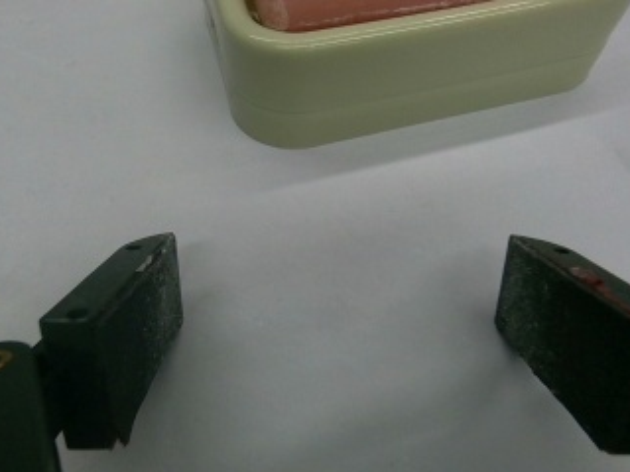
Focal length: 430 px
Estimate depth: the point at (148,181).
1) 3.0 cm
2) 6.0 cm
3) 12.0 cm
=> 3
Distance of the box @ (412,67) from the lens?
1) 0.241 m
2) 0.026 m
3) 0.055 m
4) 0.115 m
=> 4
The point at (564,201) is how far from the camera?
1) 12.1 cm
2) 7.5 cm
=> 1
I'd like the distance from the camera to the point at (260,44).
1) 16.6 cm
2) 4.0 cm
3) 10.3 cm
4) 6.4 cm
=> 3
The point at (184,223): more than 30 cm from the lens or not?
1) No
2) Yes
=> 1
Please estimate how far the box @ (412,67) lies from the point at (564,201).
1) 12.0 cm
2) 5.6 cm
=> 2
